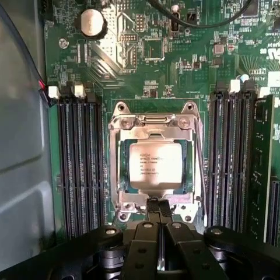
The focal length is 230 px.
more distant: the point at <1, 235> or the cpu at <155, 164> = The cpu at <155, 164>
the point at <221, 221> z-depth = 19.5 cm
camera depth of the point at <74, 133> = 19.2 cm
depth at the point at <154, 102> = 18.9 cm
depth reading for the point at <215, 167> = 18.9 cm
the point at <156, 119> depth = 18.5 cm
distance from the cpu at <155, 164> to the point at <177, 147> = 2.2 cm
measured depth of the point at <177, 147> = 18.4 cm
